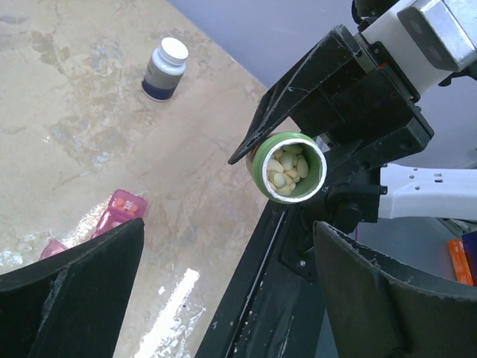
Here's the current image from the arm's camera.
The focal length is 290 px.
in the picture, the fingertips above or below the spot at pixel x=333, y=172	below
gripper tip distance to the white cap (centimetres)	33.3
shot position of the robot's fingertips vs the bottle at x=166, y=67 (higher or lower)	lower
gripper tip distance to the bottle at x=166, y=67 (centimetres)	32.9
